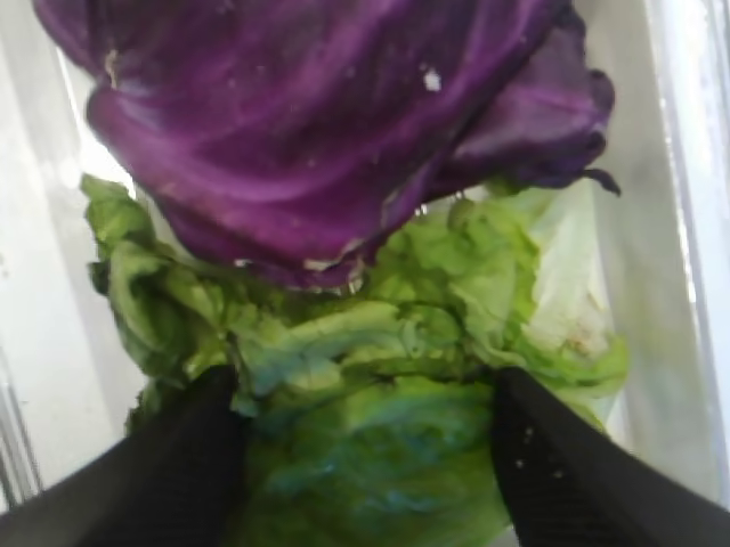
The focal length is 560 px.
Q: How far away from the viewer does the spot at column 201, row 241 sit, in cm? Digits only.
A: 10.6
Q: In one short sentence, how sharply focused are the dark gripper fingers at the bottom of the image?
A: The dark gripper fingers appear blurred and out of focus.
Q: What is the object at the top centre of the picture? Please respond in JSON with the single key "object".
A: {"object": "purple cabbage"}
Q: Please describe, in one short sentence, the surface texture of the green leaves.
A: The green leaves are crinkled and wrinkled, with ruffled edges.
